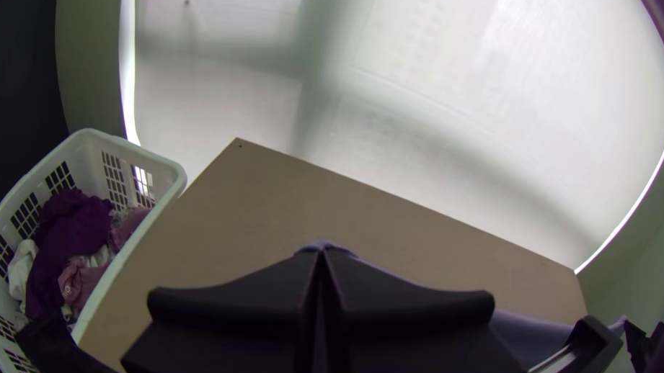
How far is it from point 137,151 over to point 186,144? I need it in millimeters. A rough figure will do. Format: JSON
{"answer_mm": 214}
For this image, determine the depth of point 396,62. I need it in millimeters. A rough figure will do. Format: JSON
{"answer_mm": 412}
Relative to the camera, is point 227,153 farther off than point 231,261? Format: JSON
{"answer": true}
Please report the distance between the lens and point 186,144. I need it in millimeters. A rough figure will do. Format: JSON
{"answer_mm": 599}
